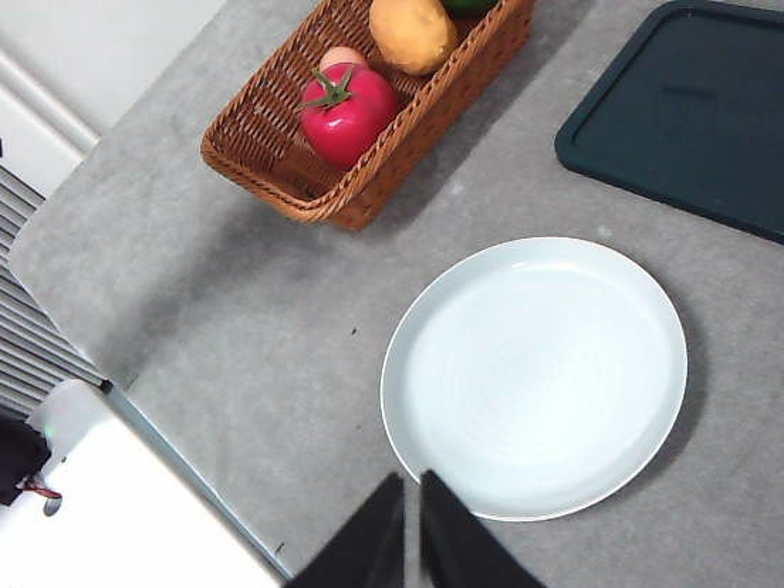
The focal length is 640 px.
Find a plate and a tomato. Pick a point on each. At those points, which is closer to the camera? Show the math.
Plate: pixel (534, 369), depth ~ 39.9 cm
Tomato: pixel (348, 100), depth ~ 48.6 cm
Compare the depths: 39.9 < 48.6
Closer: plate
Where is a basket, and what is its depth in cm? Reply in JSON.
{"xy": [253, 142], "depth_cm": 58.6}
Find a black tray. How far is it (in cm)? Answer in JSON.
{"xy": [717, 117], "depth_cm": 42.6}
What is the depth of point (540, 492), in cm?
36.0
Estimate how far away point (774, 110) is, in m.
0.411
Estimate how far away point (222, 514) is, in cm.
45.4
